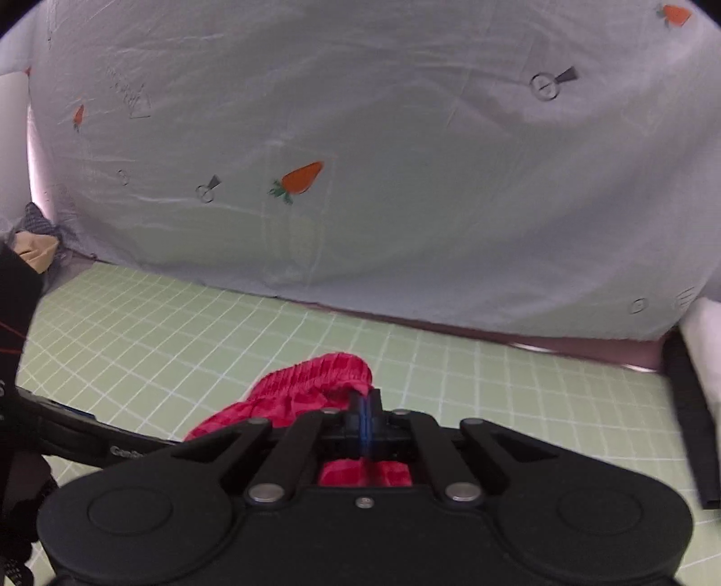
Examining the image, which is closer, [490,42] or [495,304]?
[490,42]

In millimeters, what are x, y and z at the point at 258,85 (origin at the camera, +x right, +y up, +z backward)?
(-112, 232, -272)

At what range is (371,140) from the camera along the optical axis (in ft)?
0.976

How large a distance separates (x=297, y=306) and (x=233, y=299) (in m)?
0.089

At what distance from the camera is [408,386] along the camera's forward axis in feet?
1.006

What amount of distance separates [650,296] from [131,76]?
0.727 meters

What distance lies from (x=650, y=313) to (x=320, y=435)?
0.460 m

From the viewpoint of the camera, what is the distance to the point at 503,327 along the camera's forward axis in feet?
1.311

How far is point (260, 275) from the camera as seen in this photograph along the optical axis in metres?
0.459

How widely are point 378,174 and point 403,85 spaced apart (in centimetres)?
9.7

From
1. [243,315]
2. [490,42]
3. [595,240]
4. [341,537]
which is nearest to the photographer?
[341,537]

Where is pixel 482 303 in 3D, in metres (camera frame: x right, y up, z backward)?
(0.138, 0.013, -0.394)

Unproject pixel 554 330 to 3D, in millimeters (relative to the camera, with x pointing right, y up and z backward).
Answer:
(235, -21, -381)

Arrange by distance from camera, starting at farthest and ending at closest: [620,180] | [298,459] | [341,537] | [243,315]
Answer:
[243,315], [620,180], [298,459], [341,537]

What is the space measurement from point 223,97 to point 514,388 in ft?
1.419

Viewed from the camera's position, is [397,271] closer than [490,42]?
No

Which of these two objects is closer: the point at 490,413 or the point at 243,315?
the point at 490,413

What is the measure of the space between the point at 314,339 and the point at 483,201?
0.229 meters

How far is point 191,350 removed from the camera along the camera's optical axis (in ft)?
1.046

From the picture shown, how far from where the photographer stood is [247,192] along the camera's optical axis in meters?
0.367

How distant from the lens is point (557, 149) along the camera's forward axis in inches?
10.20

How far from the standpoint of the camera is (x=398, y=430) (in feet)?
0.313

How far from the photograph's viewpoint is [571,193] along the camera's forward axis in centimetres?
28.4
